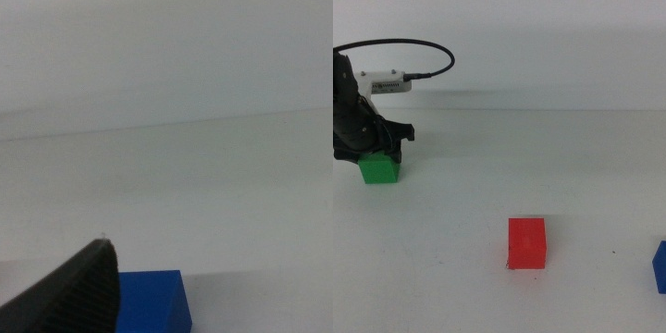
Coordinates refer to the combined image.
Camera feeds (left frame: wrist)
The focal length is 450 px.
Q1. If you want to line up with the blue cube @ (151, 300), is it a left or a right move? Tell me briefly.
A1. left

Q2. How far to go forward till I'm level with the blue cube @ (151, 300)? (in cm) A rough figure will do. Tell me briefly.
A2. 13 cm in the pointing direction.

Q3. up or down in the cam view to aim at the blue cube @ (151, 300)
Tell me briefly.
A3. The answer is down.

